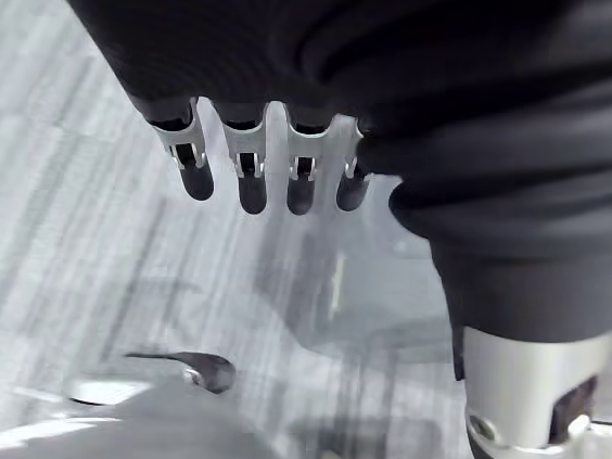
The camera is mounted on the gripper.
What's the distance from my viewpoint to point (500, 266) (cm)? About 6.1 cm
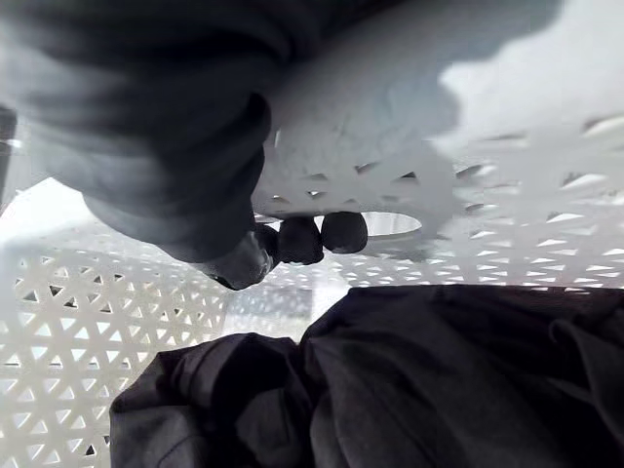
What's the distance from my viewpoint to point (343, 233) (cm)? About 10.0 cm
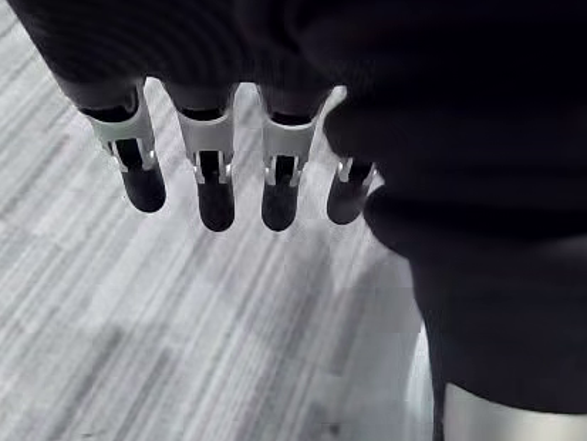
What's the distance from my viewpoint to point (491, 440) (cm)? About 6.8 cm
